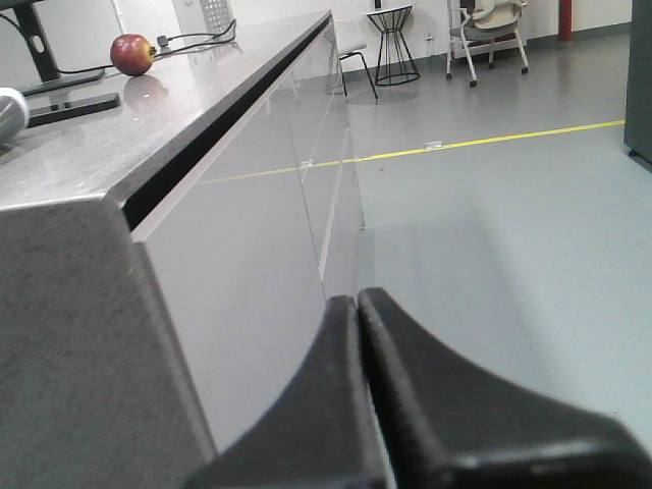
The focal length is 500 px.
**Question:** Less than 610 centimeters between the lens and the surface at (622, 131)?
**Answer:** yes

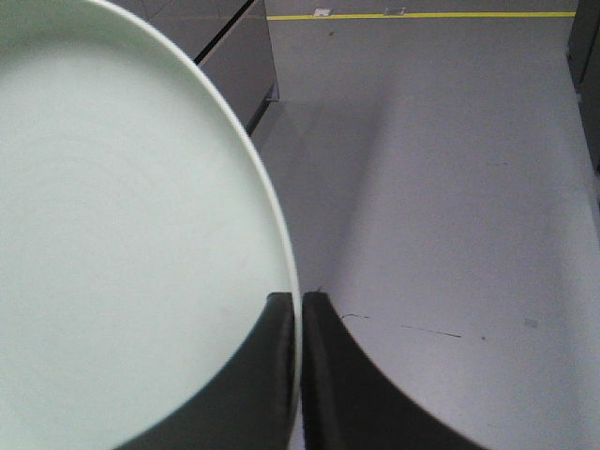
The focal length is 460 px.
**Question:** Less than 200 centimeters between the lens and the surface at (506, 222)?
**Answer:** yes

